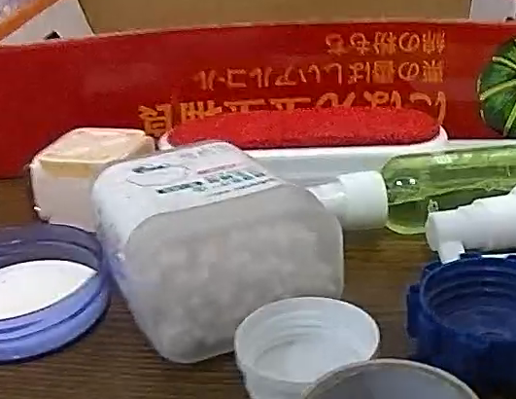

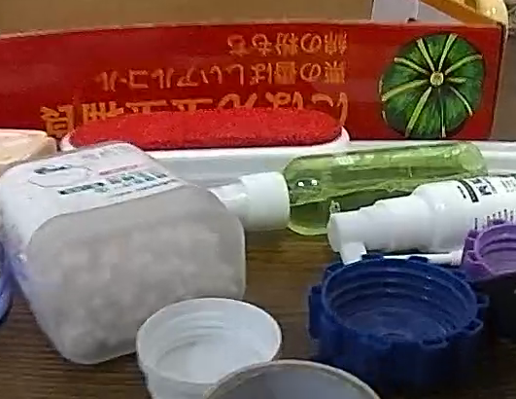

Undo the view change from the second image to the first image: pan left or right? right
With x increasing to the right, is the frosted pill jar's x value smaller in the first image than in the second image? no
